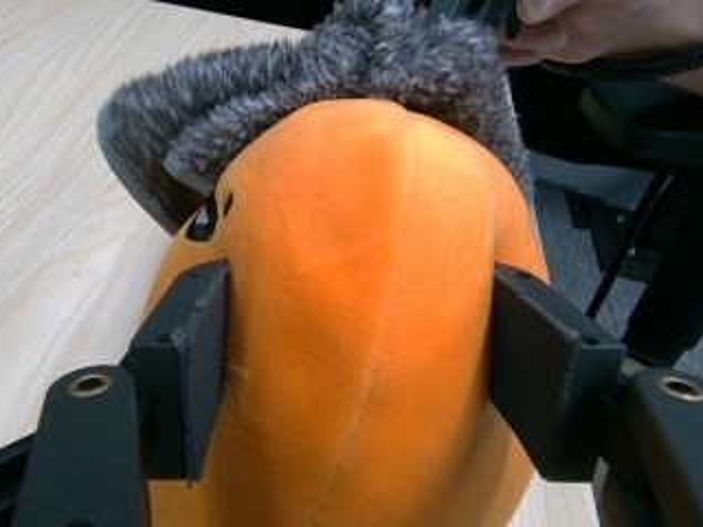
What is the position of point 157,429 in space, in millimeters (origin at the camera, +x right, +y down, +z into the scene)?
(-27, 23, 63)

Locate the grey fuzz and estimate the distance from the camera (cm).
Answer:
(328,75), 11.8 cm

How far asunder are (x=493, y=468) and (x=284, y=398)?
0.143 feet

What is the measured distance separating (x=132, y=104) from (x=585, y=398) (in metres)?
0.13

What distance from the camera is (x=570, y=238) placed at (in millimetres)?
1374

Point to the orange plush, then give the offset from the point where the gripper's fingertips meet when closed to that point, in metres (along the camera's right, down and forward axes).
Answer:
(361, 286), offset (0.001, -0.003, -0.035)

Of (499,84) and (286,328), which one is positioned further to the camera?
(499,84)

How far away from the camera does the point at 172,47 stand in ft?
1.29

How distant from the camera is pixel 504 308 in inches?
3.35

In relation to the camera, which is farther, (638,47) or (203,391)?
(638,47)

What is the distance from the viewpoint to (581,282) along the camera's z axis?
126.1 centimetres

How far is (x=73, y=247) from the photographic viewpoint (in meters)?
0.23

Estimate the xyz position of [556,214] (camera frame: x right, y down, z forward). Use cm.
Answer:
(59.5, -14.4, 144.4)

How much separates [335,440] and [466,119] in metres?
0.09

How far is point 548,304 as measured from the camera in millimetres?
77

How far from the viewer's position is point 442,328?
3.18 inches

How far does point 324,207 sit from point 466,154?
0.03m

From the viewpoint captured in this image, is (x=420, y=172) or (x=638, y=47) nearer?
(x=420, y=172)

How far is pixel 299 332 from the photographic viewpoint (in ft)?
0.26
